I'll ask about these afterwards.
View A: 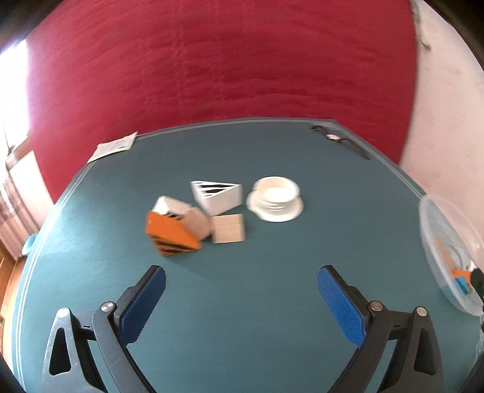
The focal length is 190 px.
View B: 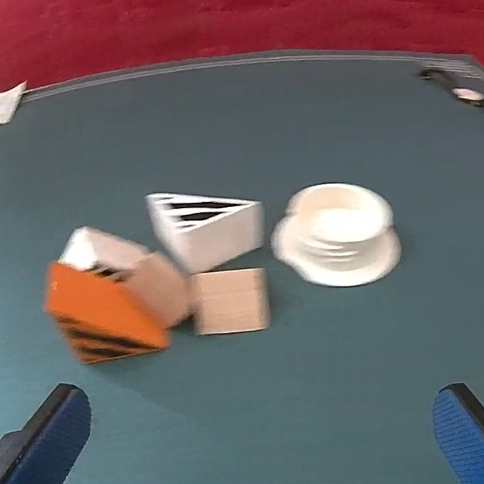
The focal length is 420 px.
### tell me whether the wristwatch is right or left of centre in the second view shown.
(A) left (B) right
B

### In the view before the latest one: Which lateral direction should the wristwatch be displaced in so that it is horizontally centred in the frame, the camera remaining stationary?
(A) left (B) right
A

